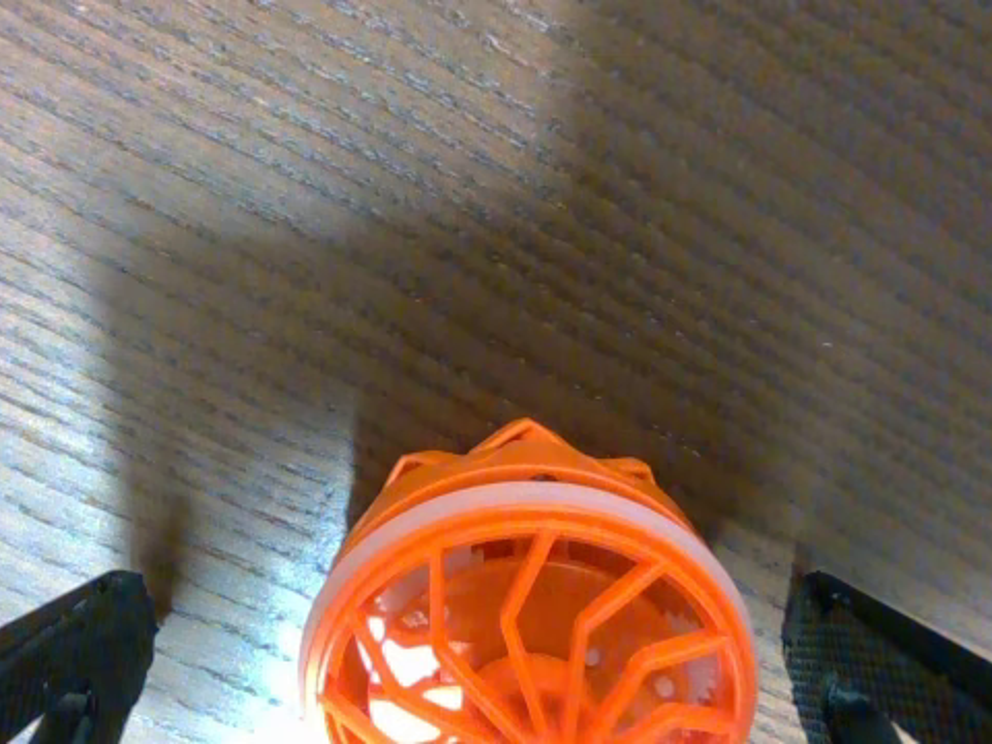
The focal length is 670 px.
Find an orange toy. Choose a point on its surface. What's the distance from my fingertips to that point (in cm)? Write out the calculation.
Where the fingertips would meet: pixel (451, 611), depth ≈ 9.5 cm
Orange toy: pixel (528, 612), depth ≈ 7.0 cm
Ahead = object depth − fingertip depth = 7.0 − 9.5 = -2.5 cm
Right of the fingertips ≈ 0.8 cm
Down from the fingertips ≈ -0.9 cm
Distance = √(ahead² + right² + down²) = √((-2.5)² + 0.8² + (-0.9)²) = 2.8 cm
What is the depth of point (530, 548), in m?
0.069
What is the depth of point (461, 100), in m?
0.078
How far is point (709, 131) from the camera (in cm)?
7.9
